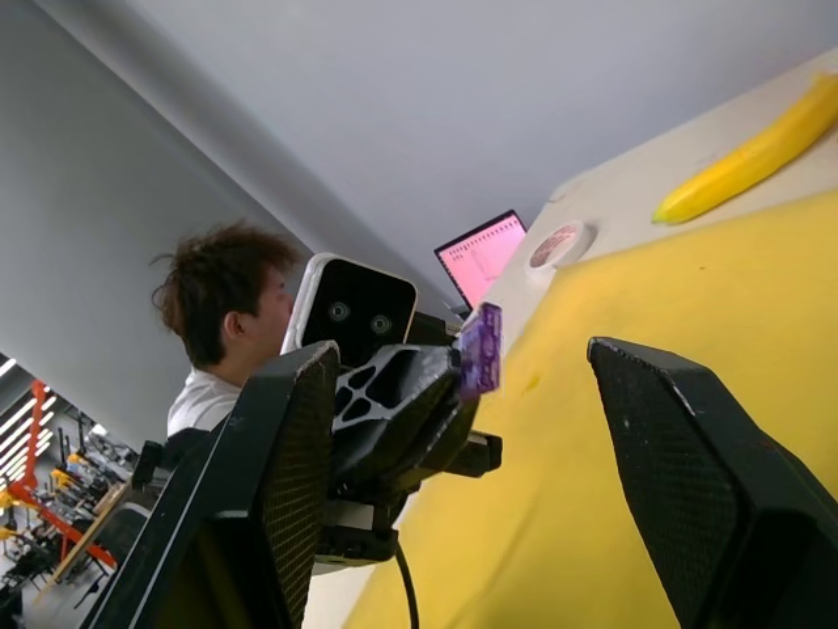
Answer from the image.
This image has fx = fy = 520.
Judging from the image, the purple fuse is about 18 mm long.
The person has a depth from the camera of 901 mm.
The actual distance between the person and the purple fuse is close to 871 mm.
